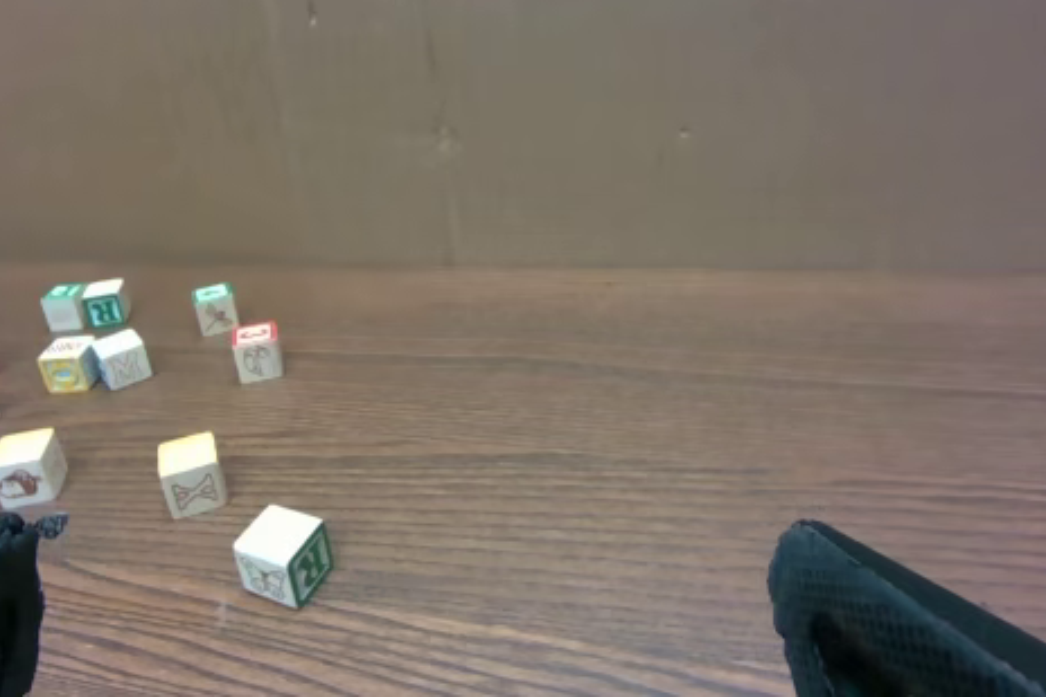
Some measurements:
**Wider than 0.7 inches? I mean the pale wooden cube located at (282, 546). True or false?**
true

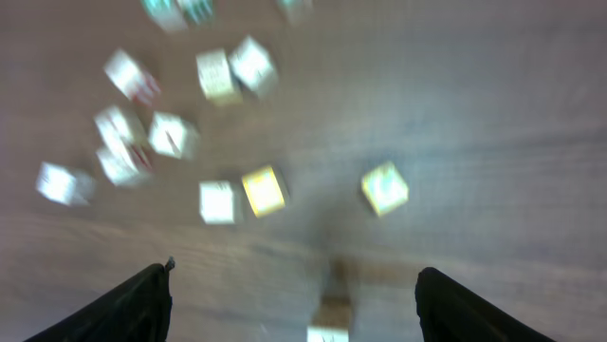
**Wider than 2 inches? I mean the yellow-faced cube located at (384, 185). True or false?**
false

